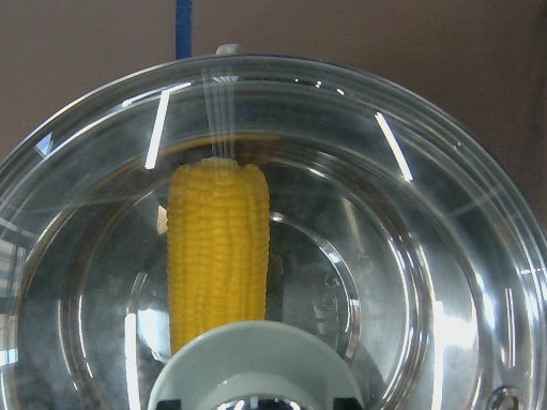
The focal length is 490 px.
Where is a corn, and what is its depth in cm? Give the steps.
Pixel: (218, 210)
Edge pixels: (168, 254), (268, 254)
Size in pixels = 268 - 168 = 100 px
Actual size ≈ 4.9 cm
Distance = focal length * actual size / size in pixels = 490 * 4.9 / 100 = 24.0 cm
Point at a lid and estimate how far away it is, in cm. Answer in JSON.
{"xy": [413, 259], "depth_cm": 25.4}
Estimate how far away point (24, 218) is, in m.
0.20
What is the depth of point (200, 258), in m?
0.23
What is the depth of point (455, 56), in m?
0.31
